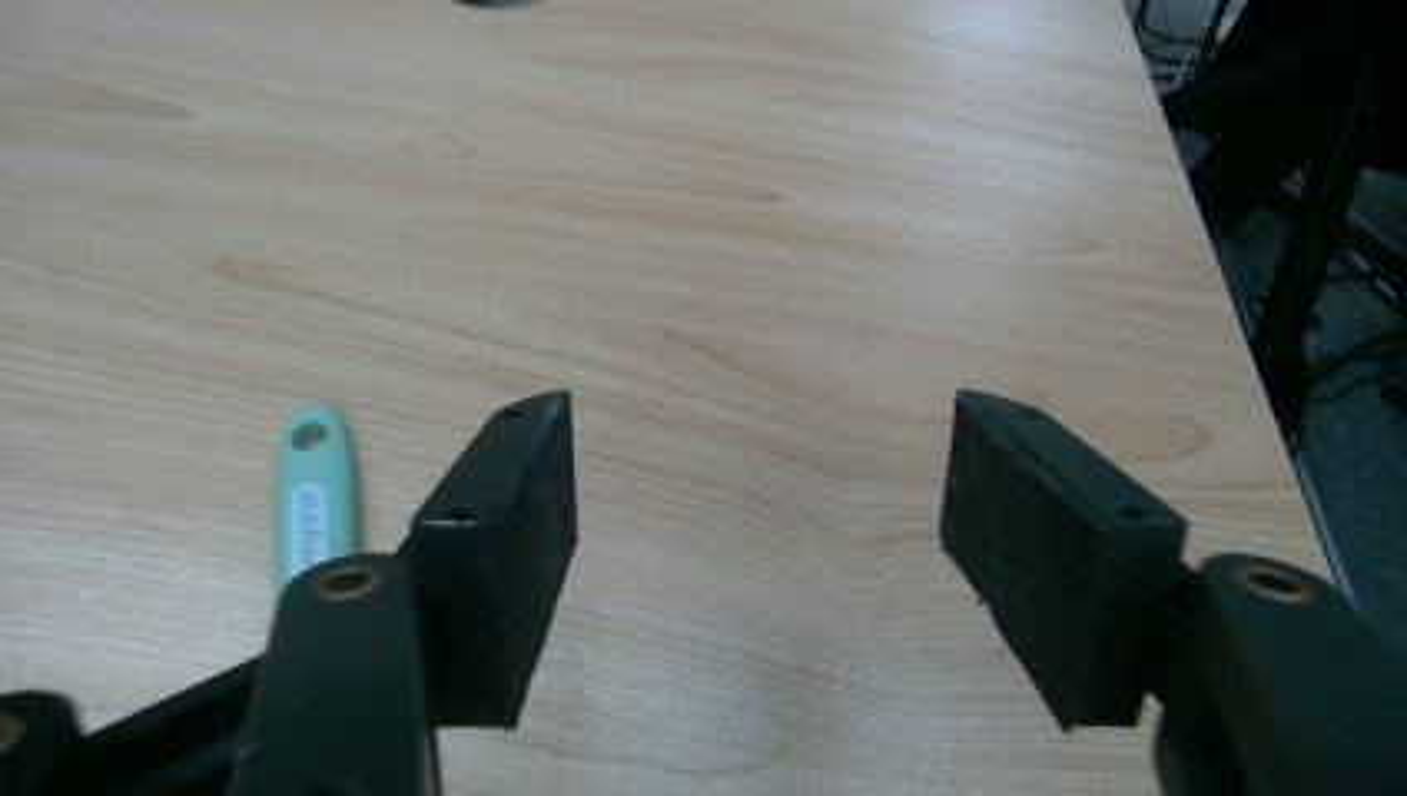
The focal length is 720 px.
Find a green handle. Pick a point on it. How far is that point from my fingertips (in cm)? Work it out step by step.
Where the fingertips would meet: pixel (759, 439), depth ≈ 11.2 cm
Green handle: pixel (313, 499), depth ≈ 14.4 cm
Ahead = object depth - fingertip depth = 14.4 - 11.2 = 3.2 cm
Right of the fingertips ≈ -8.7 cm
Down from the fingertips ≈ 1.4 cm
Straight-line distance = √(ahead² + right² + down²) = √(3.2² + (-8.7)² + 1.4²) = 9.4 cm
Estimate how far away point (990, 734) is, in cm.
13.9
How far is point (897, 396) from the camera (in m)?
0.18
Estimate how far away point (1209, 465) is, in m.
0.18
